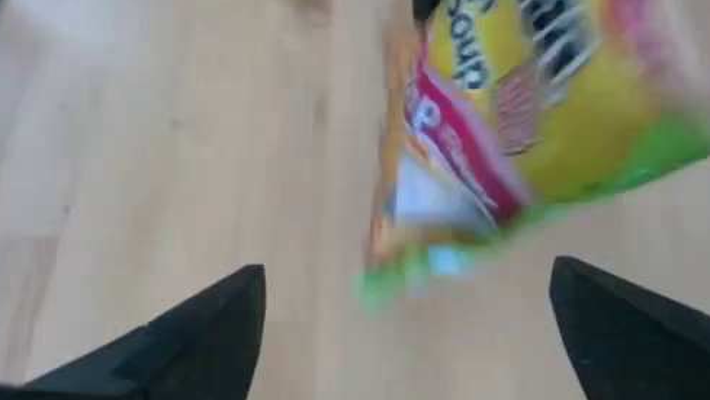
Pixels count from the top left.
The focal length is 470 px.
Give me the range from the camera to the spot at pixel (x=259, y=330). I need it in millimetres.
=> 101
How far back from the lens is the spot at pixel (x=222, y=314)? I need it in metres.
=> 0.081
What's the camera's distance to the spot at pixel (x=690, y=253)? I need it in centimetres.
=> 24.1
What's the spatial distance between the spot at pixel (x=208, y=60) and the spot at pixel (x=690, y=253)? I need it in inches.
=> 11.6
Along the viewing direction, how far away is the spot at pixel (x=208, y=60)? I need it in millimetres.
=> 299
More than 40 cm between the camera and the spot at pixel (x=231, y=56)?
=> no
